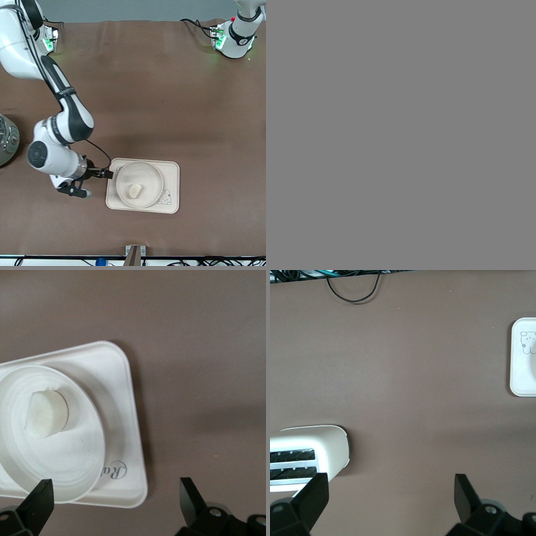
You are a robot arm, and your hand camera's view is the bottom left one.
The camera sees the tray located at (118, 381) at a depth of 0.262 metres.
